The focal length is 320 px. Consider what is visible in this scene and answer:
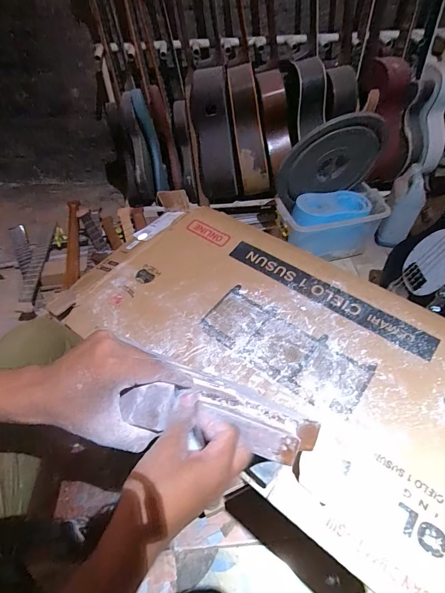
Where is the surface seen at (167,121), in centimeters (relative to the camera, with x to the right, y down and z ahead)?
(-23.7, -75.0, 141.8)

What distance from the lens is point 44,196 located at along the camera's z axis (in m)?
1.85

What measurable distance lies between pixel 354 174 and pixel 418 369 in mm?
943

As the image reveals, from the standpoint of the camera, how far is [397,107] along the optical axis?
4.698ft

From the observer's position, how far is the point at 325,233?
51.17 inches

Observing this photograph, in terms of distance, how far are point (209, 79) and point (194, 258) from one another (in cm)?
85.1

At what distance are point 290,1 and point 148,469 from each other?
5.290ft

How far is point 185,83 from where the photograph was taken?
136.3 cm

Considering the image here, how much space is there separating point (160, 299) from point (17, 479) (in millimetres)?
447

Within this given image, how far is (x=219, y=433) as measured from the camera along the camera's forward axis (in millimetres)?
284

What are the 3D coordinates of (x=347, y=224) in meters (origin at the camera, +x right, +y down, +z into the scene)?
(0.489, -0.277, 1.279)

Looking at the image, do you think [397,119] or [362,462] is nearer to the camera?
[362,462]

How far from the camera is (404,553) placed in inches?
17.92

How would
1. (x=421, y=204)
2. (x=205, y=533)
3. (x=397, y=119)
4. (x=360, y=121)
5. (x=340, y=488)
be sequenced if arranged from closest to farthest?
(x=340, y=488), (x=205, y=533), (x=360, y=121), (x=421, y=204), (x=397, y=119)

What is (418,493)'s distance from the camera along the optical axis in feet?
1.65

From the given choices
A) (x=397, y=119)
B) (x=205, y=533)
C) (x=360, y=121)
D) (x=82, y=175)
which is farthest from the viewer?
(x=82, y=175)

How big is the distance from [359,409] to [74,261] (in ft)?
4.01

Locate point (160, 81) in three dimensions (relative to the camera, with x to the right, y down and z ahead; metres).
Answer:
(-0.259, -0.894, 1.383)

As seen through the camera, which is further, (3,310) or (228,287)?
(3,310)

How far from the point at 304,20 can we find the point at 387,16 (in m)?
0.30

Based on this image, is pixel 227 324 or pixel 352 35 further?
pixel 352 35

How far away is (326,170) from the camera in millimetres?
1275

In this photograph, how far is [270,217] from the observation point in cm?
160.4
